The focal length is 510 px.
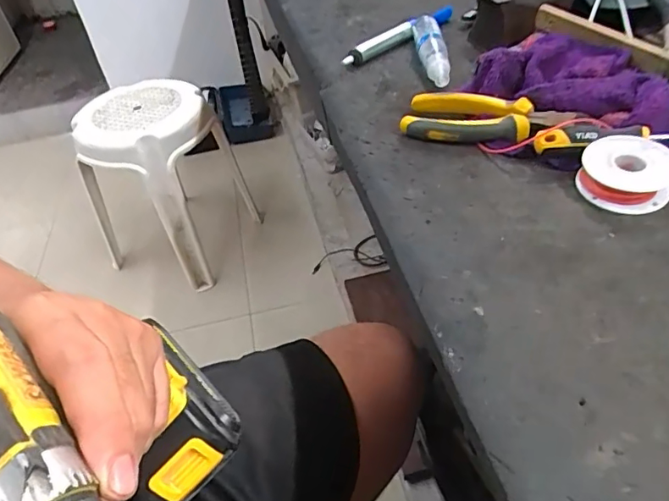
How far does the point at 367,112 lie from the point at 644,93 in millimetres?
237

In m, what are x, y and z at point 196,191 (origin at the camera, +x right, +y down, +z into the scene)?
(-0.433, -0.184, 1.605)

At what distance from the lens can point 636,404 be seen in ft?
0.842

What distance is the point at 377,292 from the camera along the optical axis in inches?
50.86

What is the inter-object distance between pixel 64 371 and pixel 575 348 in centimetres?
25.1

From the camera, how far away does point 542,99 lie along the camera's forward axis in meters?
0.442

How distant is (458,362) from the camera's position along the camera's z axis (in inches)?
11.41

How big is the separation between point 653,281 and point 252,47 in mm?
1743

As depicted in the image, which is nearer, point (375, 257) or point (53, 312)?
point (53, 312)

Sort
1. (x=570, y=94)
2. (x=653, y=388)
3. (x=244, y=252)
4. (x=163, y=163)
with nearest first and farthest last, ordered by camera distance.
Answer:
1. (x=653, y=388)
2. (x=570, y=94)
3. (x=163, y=163)
4. (x=244, y=252)

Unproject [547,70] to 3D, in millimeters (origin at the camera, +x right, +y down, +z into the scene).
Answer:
(199, -168, 480)

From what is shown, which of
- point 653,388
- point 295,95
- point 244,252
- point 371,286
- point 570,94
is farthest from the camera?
point 295,95

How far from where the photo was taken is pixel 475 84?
501 millimetres

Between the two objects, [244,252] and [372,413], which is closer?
[372,413]

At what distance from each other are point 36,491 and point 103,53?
1975 millimetres

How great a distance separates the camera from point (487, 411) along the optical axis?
265 mm

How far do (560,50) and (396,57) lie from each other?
6.77 inches

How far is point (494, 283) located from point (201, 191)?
139.1cm

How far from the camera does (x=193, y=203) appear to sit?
158.6 cm

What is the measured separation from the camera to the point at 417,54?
57.3cm

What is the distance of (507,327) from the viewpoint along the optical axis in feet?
0.972

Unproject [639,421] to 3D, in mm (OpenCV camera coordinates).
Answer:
(149, 83, 251)
